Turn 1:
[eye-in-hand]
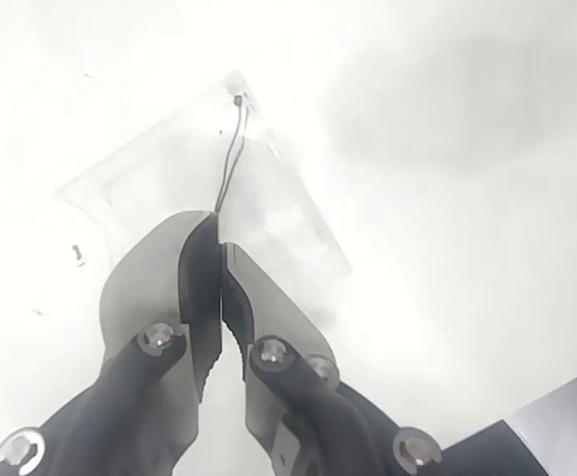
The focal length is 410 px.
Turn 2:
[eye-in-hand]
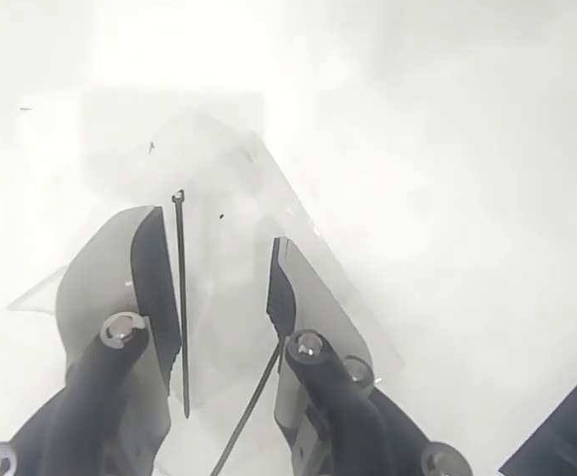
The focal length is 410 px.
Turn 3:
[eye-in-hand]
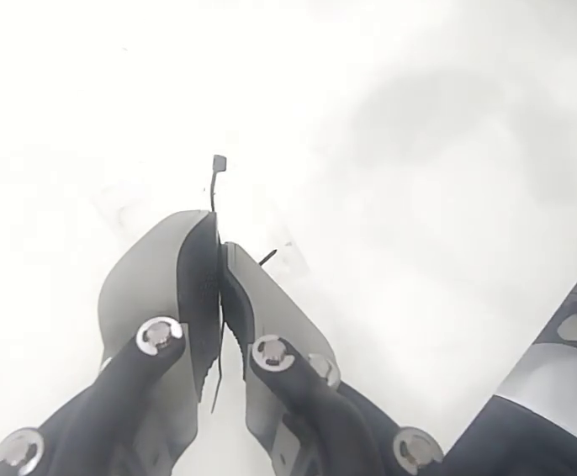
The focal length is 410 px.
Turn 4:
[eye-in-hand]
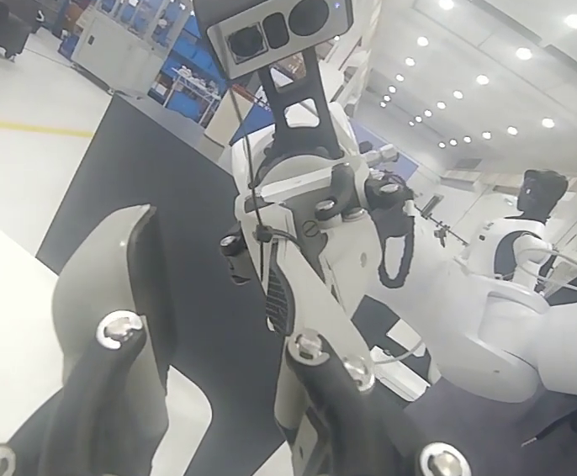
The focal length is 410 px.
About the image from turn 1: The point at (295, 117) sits 197 millimeters from the camera.
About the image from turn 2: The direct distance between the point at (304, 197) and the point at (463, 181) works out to 64 millimeters.
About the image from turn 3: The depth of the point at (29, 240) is 240 millimeters.
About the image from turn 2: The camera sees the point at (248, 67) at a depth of 146 millimeters.
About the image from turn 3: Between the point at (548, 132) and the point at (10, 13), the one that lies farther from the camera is the point at (548, 132).
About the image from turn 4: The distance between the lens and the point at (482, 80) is 6477 millimeters.
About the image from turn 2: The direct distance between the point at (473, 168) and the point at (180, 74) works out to 119 millimeters.
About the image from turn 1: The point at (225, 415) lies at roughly 223 millimeters from the camera.
